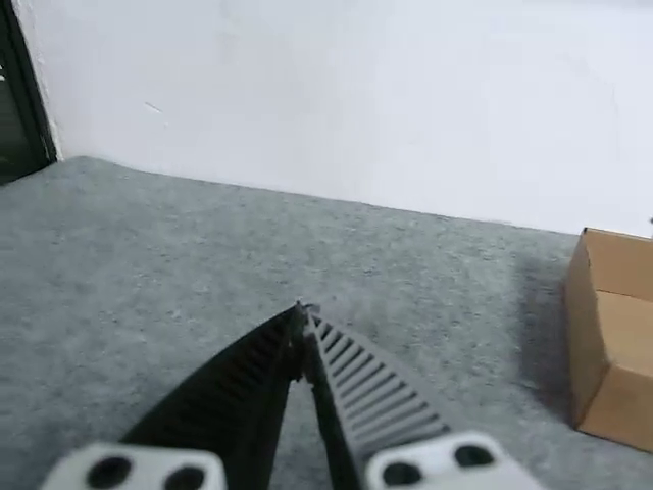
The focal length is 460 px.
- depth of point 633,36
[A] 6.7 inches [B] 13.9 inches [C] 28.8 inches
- B
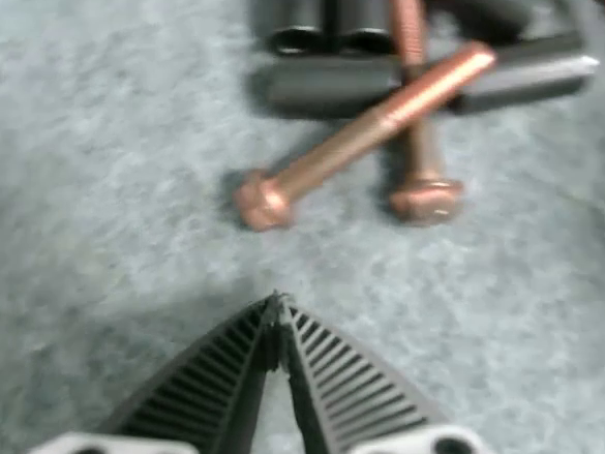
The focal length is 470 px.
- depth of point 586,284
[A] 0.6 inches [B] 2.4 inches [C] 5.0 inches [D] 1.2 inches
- C
